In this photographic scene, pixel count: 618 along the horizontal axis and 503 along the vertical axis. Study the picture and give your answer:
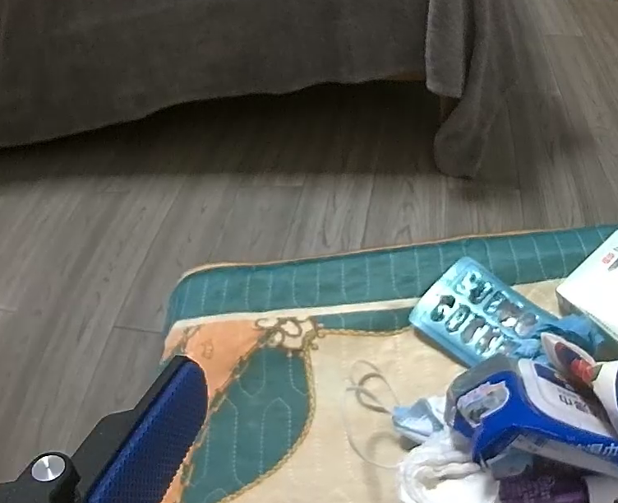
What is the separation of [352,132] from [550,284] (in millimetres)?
639

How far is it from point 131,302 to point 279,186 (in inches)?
12.39

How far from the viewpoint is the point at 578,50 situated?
1.012 metres

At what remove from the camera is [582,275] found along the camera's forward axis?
0.319m

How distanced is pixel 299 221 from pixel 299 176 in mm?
109

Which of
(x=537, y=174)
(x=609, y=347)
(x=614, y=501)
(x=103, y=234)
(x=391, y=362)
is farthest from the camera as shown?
(x=103, y=234)

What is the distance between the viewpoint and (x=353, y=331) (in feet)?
1.173

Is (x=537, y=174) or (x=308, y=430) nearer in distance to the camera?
(x=308, y=430)

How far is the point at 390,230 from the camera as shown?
2.436ft

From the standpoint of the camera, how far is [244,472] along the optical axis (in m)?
0.308

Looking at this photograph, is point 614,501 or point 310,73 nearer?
point 614,501

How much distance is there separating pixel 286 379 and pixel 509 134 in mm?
687

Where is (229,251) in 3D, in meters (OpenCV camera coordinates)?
(-0.123, 0.001, 0.777)

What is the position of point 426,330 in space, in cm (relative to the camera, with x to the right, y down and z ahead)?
(8.0, 5.5, 33.9)

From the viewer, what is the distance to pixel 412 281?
1.216 feet

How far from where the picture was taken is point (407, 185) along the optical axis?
80.1cm

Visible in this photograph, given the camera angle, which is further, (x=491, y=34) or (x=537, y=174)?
(x=537, y=174)

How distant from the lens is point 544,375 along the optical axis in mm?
246

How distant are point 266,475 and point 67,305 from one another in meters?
0.599

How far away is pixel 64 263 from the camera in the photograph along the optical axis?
0.840 m

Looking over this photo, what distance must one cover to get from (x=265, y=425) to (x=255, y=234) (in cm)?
48.8

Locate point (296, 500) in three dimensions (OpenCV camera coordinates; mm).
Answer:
(-14, 155, 291)

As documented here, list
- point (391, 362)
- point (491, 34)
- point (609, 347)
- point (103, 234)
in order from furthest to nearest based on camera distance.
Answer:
1. point (103, 234)
2. point (491, 34)
3. point (391, 362)
4. point (609, 347)
